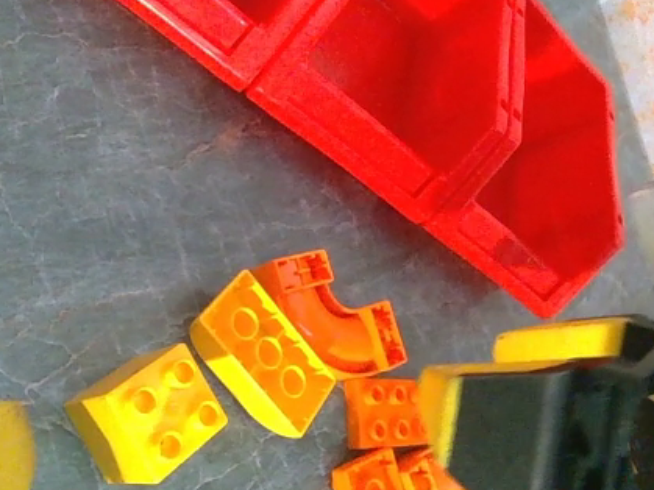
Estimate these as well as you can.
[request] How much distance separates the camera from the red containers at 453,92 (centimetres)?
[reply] ~35.4 cm
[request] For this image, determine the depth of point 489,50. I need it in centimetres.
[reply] ~34.9 cm
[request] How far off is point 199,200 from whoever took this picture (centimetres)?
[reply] ~27.3 cm
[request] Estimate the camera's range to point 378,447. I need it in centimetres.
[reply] ~29.4 cm
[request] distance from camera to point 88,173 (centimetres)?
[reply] ~24.1 cm
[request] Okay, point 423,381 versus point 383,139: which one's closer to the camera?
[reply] Point 423,381
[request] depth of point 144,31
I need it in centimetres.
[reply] ~27.7 cm
